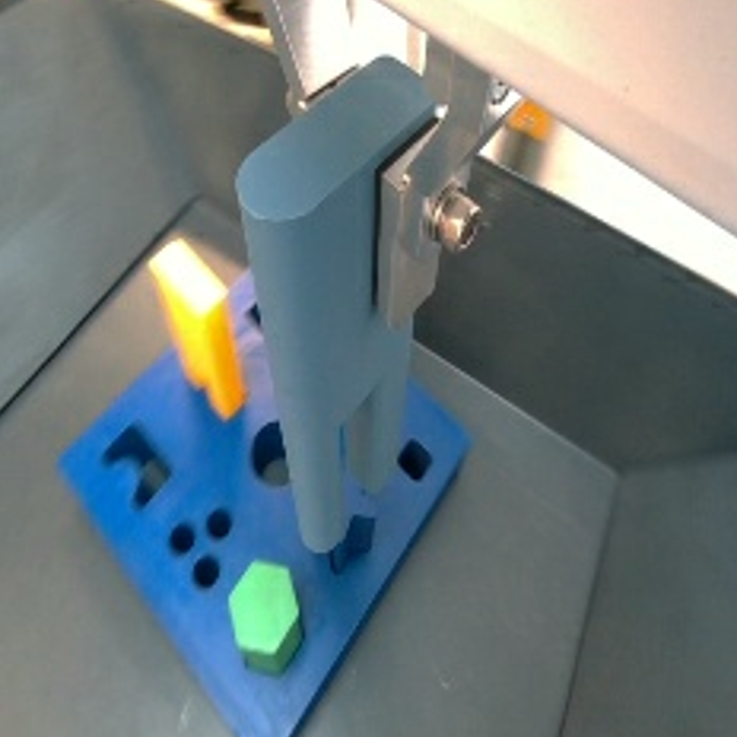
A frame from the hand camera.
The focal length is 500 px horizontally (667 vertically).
more distant: the spot at pixel (582, 220) or the spot at pixel (119, 258): the spot at pixel (119, 258)
more distant: the spot at pixel (398, 74) or the spot at pixel (611, 478): the spot at pixel (611, 478)
more distant: the spot at pixel (230, 141) or the spot at pixel (287, 201): the spot at pixel (230, 141)
distance from camera to the spot at pixel (509, 246): 413mm
